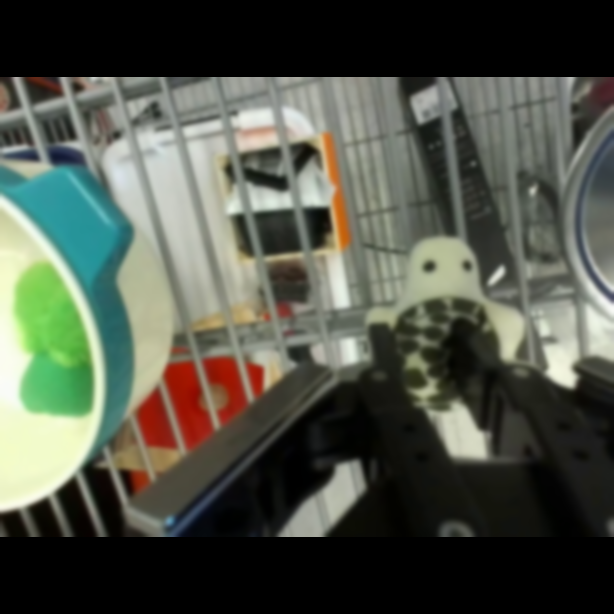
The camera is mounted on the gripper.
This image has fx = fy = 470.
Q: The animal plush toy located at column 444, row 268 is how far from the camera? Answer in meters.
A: 0.168 meters
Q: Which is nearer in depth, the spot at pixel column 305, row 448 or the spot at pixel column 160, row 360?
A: The spot at pixel column 305, row 448
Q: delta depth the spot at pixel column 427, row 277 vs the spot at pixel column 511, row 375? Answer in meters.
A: 0.045 meters
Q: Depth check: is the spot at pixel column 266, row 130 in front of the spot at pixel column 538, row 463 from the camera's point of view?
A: No
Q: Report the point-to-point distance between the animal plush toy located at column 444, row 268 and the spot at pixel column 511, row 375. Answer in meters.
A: 0.055 meters
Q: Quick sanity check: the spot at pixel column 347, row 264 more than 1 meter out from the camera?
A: No
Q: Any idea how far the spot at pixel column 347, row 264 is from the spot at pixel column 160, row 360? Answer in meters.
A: 0.444 meters
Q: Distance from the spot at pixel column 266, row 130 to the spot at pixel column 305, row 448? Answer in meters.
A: 0.536 meters
